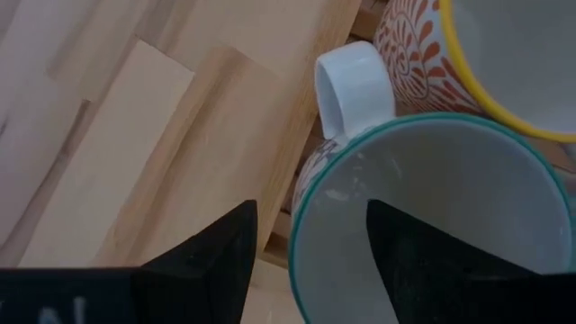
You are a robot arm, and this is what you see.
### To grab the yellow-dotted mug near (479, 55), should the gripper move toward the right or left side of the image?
right

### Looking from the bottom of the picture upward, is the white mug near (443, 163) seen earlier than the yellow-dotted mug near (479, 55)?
yes

